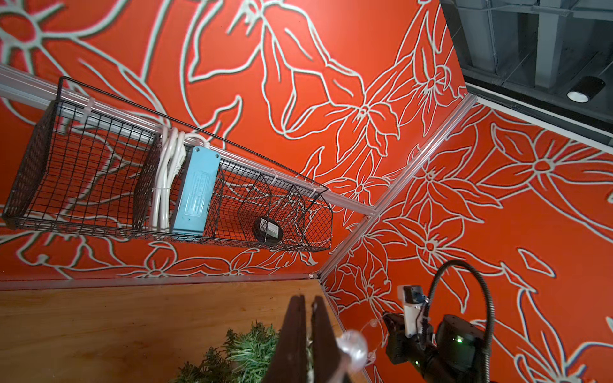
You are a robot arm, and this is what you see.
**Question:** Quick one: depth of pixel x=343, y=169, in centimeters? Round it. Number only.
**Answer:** 71

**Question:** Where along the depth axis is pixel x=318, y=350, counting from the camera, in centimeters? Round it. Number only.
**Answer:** 7

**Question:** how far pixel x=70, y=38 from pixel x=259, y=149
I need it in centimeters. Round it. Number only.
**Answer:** 32

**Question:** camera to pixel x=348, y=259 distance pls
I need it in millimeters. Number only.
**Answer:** 998

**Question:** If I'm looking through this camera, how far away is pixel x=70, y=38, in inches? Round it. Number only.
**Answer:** 11

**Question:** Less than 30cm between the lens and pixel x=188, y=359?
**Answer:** no

